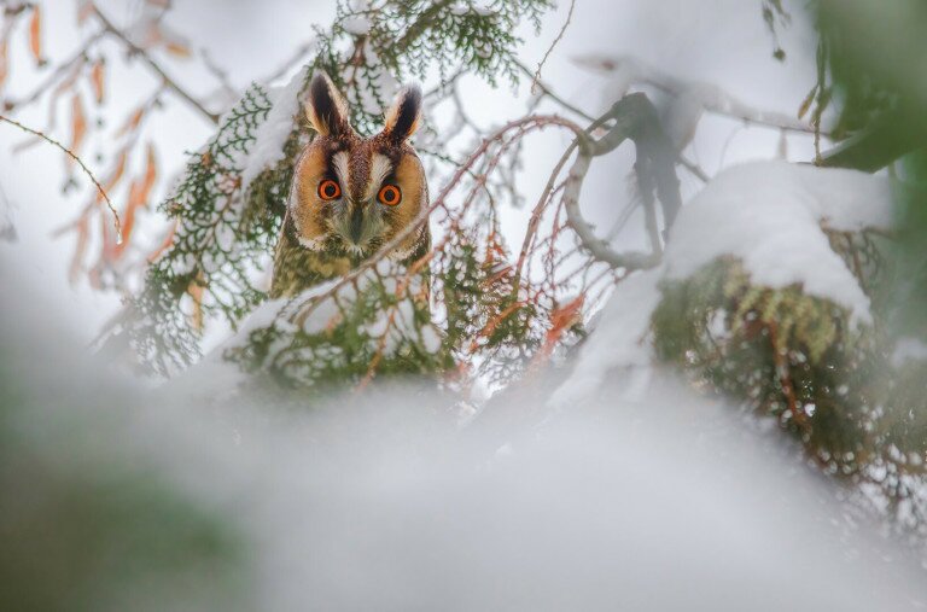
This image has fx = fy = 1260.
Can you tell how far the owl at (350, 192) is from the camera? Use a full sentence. From the lens, the owl at (350, 192) is about 35.5 inches away.
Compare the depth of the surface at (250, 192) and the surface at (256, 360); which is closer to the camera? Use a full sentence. The surface at (250, 192) and the surface at (256, 360) differ in depth, and the closer of them is the surface at (256, 360).
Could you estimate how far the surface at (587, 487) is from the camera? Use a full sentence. Measured from the camera, the surface at (587, 487) is 22.0 inches away.
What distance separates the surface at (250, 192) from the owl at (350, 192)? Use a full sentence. The distance from the surface at (250, 192) to the owl at (350, 192) is 3.0 inches.
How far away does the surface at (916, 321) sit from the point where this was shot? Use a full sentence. The camera sees the surface at (916, 321) at a depth of 23.7 inches.
